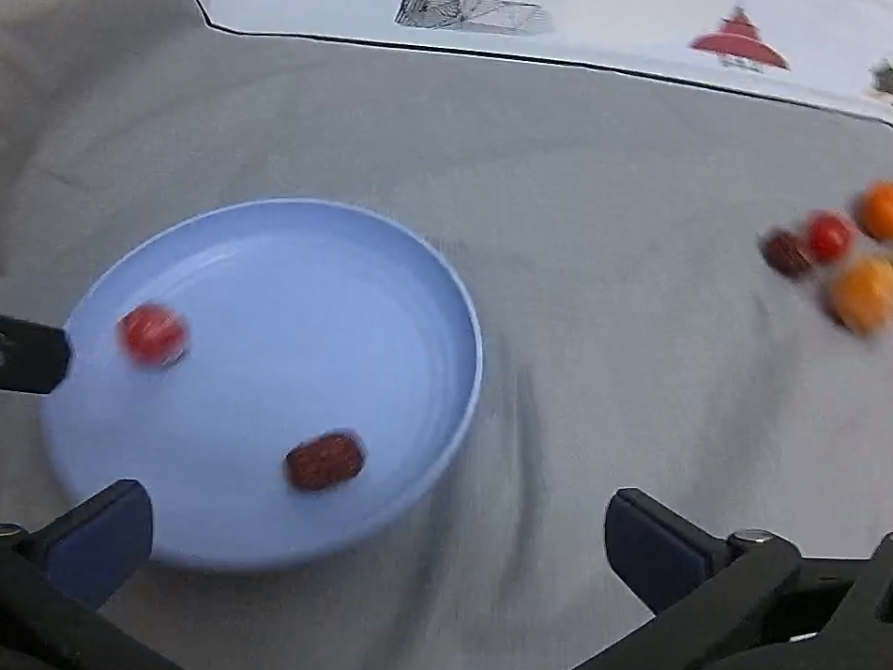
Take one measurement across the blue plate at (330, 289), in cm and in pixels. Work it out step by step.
True size ≈ 19.7 cm
Edges: (48, 457), (476, 314)
Apparent size = √((476 - 48)² + (457 - 314)²) = 451 px
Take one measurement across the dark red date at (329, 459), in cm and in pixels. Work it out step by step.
True size ≈ 3.2 cm
Edges: (287, 479), (360, 446)
Apparent size = √((360 - 287)² + (479 - 446)²) = 80 px
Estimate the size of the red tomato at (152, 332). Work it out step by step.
True size ≈ 3.1 cm
Edges: (152, 302), (152, 368)
Apparent size = 368 - 302 = 66 px
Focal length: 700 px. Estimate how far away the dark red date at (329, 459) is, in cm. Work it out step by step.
Distance = focal length × true size / apparent size = 700 × 3.2 / 80 = 28.0 cm
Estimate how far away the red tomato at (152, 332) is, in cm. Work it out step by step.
Distance = focal length × true size / apparent size = 700 × 3.1 / 66 = 32.9 cm
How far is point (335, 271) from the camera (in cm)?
34.7
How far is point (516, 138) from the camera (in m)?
0.42
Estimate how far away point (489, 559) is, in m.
0.25
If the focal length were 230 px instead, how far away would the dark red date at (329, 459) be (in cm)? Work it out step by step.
Distance = focal length × true size / apparent size = 230 × 3.2 / 80 = 9.2 cm
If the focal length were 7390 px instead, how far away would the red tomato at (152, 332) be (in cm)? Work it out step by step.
Distance = focal length × true size / apparent size = 7390 × 3.1 / 66 = 347.1 cm
